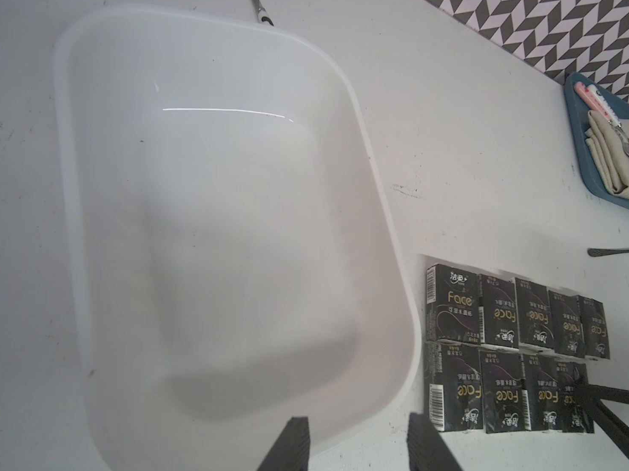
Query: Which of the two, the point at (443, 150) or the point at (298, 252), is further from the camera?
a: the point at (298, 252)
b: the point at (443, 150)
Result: b
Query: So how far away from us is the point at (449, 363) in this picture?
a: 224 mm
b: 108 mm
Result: a
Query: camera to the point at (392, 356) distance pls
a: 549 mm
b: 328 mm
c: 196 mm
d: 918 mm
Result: c
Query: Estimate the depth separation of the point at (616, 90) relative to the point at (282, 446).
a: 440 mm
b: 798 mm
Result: a
